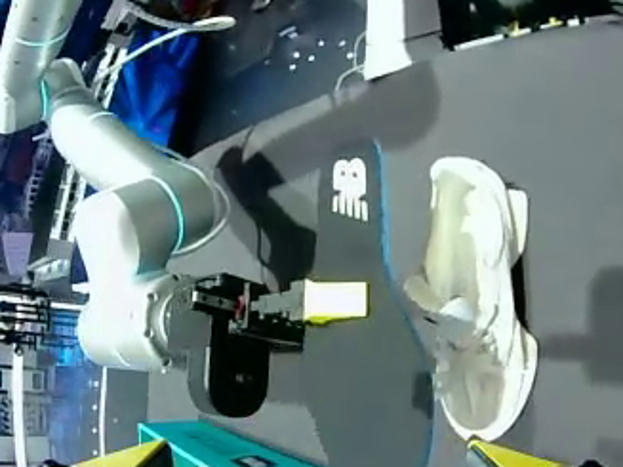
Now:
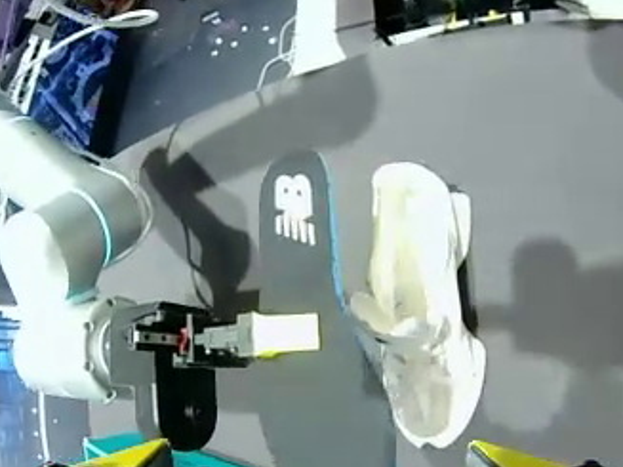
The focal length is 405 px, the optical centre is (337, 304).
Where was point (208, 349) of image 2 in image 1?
[262, 315]
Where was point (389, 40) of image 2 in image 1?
[454, 48]
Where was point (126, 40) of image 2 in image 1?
[203, 50]
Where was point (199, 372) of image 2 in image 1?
[253, 342]
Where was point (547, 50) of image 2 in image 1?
[603, 50]
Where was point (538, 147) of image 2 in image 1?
[594, 146]
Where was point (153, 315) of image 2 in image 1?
[213, 280]
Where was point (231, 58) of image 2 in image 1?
[308, 71]
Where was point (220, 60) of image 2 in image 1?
[297, 73]
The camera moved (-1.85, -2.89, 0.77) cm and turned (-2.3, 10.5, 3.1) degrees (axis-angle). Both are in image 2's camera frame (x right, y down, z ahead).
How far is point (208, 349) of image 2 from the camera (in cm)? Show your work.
In image 1: (262, 315)
Lens distortion: small
With the camera's turn undone = (262, 315) rotated by (2.3, -10.5, -3.1) degrees = (182, 305)
Parallax in y = 305 - 349 = -44 px
Pixels from centre = 305 - 304 = 1 px
Depth = (focal length * move down - pixels from centre * move ahead) / parallax = (405 * (-2.89) - 1 * 0.77) / (-44) = (-1170.45 - 0.77) / (-44) = -1171.22 / (-44) = 26.6 cm
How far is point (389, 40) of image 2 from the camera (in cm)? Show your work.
In image 1: (454, 48)
Lens distortion: too large to triangulate
Estimated depth: about 77.3 cm
